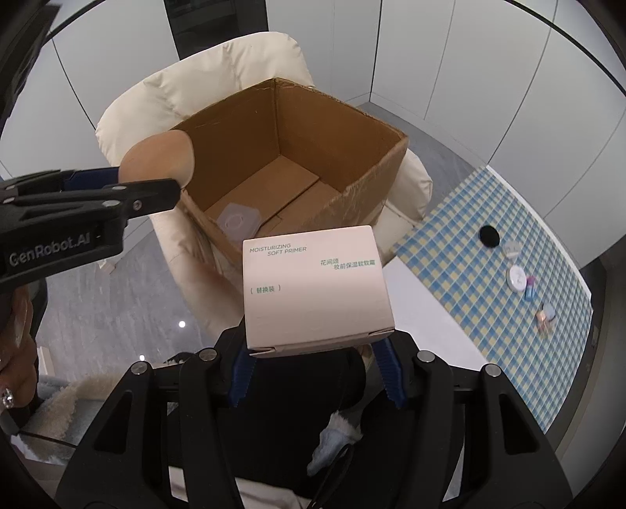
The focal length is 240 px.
farther of the pale pink carton seen at x=315, y=290 and the black round disc seen at x=489, y=236 = The black round disc
depth of the white table seen at x=427, y=309 = 14.1 inches
the blue-and-yellow checked cloth seen at x=520, y=243 or the spot at x=211, y=297 in front = The spot at x=211, y=297
depth order the spot at x=124, y=280 vs the white round compact seen at x=517, y=277 - farther = The spot at x=124, y=280
nearer the camera, the spot at x=272, y=269 or the spot at x=108, y=298 = The spot at x=272, y=269
